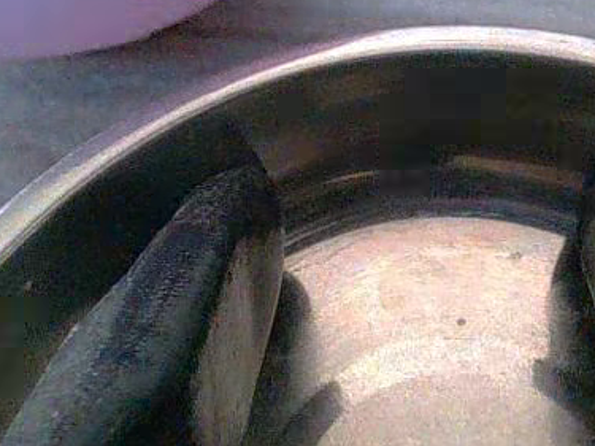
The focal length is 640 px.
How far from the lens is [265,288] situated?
98mm

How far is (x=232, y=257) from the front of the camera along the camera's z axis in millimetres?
78

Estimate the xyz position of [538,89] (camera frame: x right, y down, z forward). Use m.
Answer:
(0.035, -0.020, 0.090)

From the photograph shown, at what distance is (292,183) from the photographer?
10.7cm

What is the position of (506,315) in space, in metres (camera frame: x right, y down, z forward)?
(0.033, 0.015, 0.101)

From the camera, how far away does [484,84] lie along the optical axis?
9.2 cm

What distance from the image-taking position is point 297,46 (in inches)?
5.24

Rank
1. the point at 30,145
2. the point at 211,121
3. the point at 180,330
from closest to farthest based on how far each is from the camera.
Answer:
the point at 180,330 < the point at 211,121 < the point at 30,145

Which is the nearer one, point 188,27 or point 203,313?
point 203,313

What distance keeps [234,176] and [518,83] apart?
0.147ft

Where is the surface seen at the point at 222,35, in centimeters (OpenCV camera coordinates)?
(-1.6, -4.1, 13.8)

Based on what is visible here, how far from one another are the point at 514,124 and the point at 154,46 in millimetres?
81

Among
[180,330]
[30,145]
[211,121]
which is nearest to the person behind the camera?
[180,330]

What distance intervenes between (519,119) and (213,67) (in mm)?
67

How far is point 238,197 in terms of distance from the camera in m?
0.09

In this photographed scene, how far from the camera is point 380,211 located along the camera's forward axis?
11.1cm

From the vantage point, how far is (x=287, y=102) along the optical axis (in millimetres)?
95

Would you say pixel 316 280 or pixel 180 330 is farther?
pixel 316 280

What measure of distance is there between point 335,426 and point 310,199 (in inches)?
1.43

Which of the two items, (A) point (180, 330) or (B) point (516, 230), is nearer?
(A) point (180, 330)

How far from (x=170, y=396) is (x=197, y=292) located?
0.039 feet

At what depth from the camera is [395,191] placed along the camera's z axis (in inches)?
4.32
